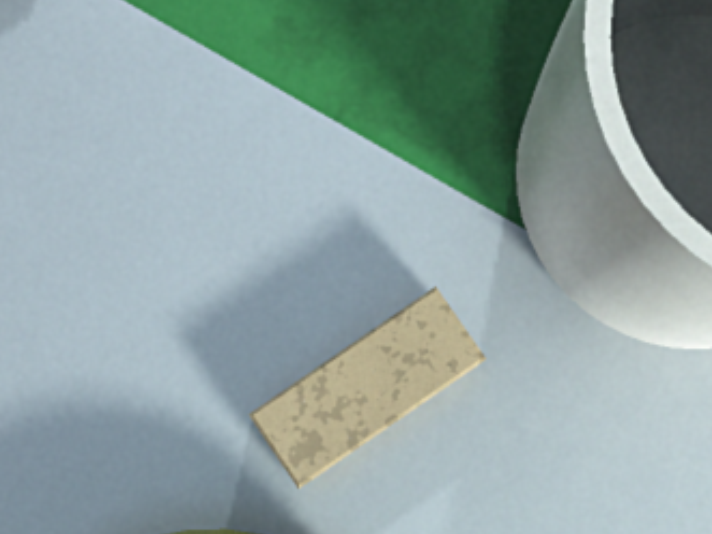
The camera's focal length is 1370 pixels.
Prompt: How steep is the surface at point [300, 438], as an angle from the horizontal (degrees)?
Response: 0°.

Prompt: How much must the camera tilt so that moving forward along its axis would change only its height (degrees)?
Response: 8°.

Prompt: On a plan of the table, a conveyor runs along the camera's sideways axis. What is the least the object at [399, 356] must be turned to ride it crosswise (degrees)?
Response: 52°.

